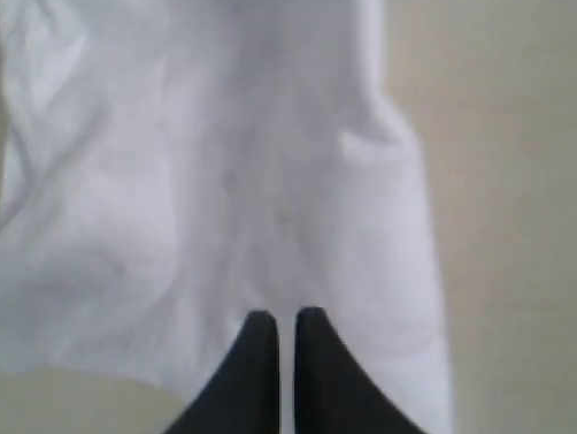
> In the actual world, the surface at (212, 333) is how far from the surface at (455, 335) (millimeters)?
roughly 97mm
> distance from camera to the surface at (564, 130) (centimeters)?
roughly 16.9cm
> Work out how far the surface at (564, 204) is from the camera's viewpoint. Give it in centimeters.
roughly 17.3cm
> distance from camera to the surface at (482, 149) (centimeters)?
roughly 18.4cm
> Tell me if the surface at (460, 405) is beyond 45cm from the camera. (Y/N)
N
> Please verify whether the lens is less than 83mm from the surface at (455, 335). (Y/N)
N
